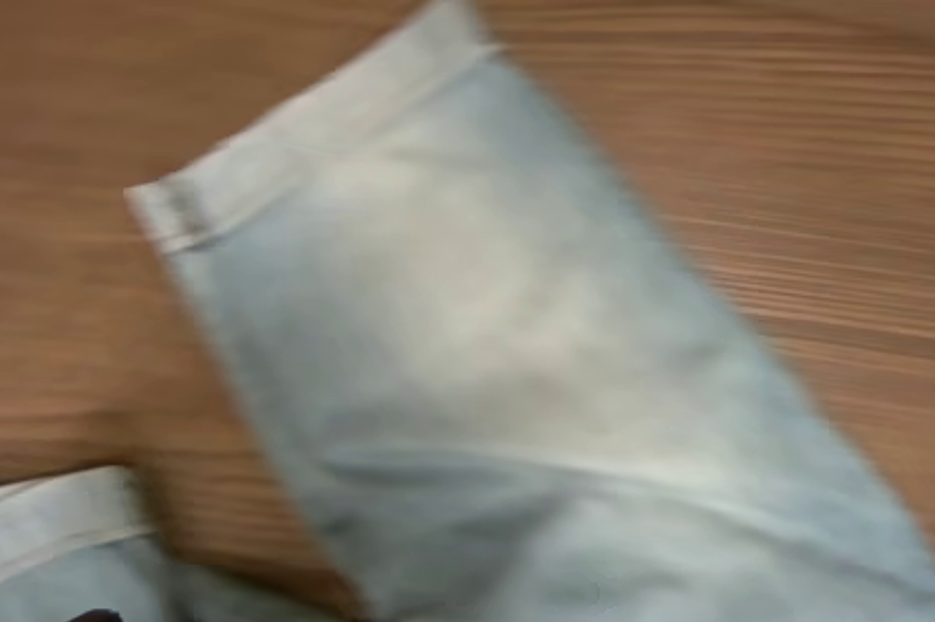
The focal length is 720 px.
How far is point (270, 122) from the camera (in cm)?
35.4
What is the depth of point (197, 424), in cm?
34.8
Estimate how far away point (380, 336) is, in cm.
35.6
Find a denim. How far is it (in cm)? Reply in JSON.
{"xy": [605, 526], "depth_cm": 36.4}
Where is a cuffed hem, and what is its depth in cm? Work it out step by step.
Pixel: (195, 206)
Edges: (295, 97), (330, 155)
Apparent size = sqrt((330 - 295)**2 + (155 - 97)**2) = 68 px
Real size ~ 3.4 cm
Distance from the camera = focal length * real size / apparent size = 720 * 3.4 / 68 = 36.0 cm
